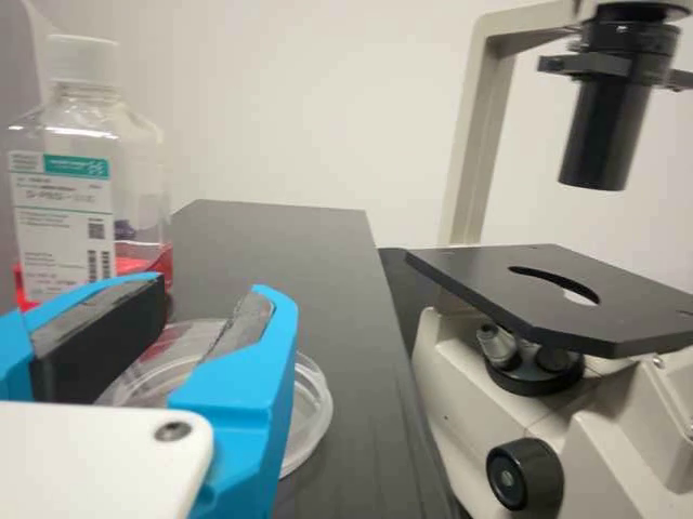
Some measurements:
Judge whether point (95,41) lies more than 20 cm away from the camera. yes
